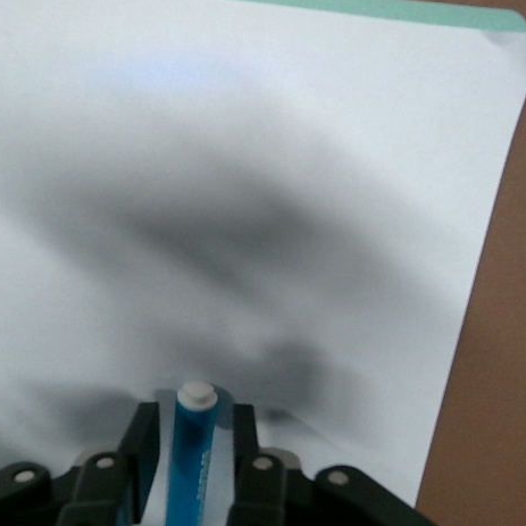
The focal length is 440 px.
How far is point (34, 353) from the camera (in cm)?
17.0
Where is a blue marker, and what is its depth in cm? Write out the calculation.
Pixel: (186, 464)
Opposite edges: (171, 461), (208, 465)
Apparent span = sqrt((208 - 171)**2 + (465 - 461)**2) = 37 px
True span ~ 1.4 cm
Depth = focal length * true span / apparent span = 440 * 1.4 / 37 = 16.6 cm
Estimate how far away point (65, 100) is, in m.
0.147
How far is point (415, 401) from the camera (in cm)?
17.1
